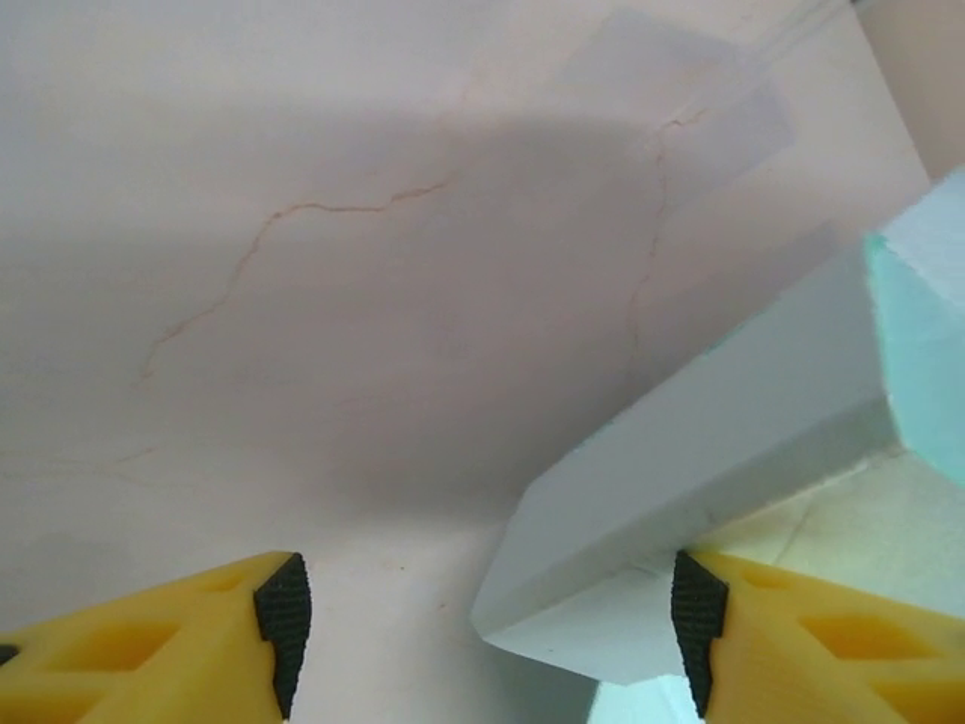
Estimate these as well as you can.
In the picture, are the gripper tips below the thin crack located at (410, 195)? yes
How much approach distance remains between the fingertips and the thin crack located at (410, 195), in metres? 0.151 m
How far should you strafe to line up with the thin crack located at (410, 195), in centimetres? left: 2.9 cm
